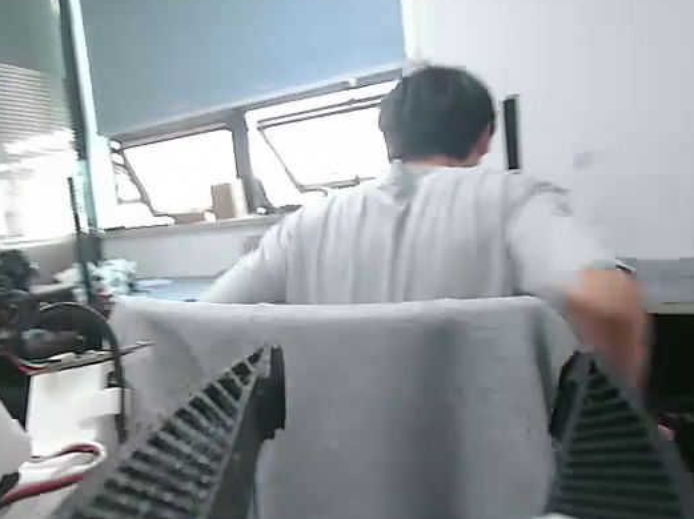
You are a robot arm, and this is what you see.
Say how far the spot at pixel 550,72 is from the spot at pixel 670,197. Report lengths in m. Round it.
0.50 meters
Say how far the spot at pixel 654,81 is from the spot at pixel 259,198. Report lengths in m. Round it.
1.42 meters
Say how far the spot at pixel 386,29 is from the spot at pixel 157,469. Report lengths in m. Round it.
2.20 meters
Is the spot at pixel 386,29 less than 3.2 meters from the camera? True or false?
True
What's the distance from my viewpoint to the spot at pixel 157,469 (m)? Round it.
0.09 meters
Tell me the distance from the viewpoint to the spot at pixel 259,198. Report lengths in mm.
2408 millimeters
